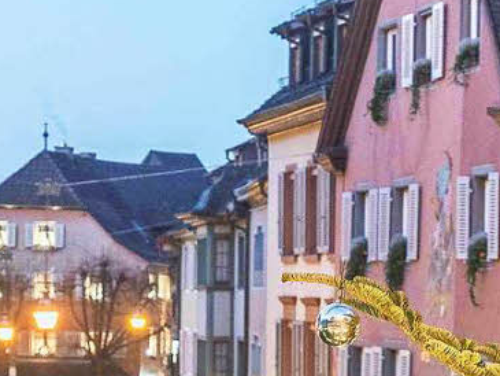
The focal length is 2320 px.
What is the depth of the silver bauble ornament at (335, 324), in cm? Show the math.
Edge pixels: (337, 300), (337, 347)
Real span ≈ 16.2 cm
Apparent span = 347 - 300 = 47 px
Depth = focal length * real span / apparent span = 2320 * 16.2 / 47 = 799.7 cm
